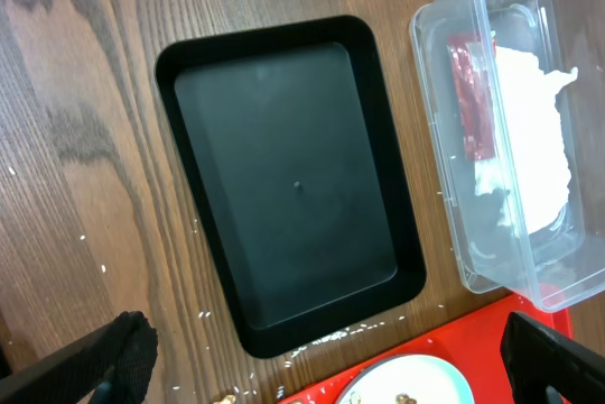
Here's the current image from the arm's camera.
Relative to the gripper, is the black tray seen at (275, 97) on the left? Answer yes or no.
yes

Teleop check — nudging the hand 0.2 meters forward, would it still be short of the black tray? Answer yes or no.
yes

